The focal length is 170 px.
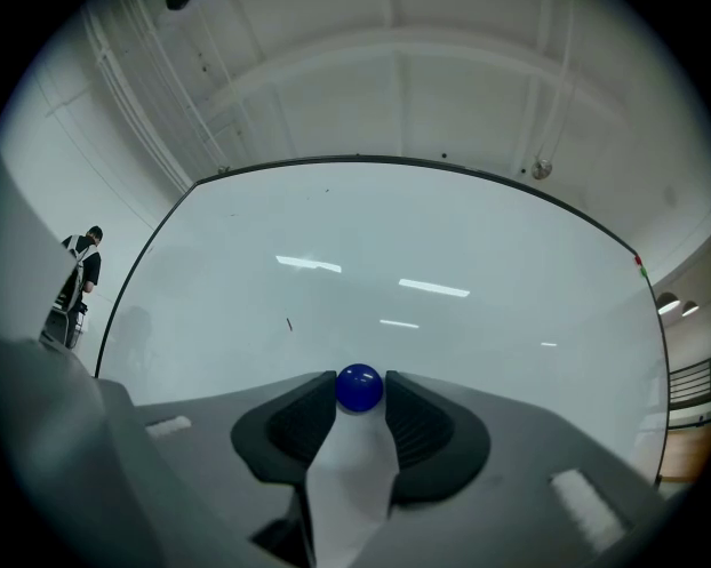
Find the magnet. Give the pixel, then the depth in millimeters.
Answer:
(359, 389), 104 millimeters

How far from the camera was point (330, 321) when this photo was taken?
0.123 meters

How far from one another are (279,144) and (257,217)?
277.3 centimetres

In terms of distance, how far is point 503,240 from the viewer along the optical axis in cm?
14.3

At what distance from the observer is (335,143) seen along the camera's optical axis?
1884 millimetres

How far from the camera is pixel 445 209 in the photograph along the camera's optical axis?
167 millimetres

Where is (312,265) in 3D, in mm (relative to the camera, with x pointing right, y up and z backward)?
(-37, 16, -148)

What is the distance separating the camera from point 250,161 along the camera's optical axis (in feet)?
7.269

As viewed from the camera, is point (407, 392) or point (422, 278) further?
point (422, 278)

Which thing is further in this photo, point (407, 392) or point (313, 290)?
point (313, 290)

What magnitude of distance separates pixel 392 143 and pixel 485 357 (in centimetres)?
244.8

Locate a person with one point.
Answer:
[78, 280]

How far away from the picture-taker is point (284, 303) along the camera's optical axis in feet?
0.439

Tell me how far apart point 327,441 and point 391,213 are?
20.0 centimetres

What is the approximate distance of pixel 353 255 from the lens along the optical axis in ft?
0.488

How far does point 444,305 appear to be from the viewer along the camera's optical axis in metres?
0.120

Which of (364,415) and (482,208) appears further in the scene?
(482,208)

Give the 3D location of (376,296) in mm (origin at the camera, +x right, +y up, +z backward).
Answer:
(16, -9, -129)

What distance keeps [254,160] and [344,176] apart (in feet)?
10.290
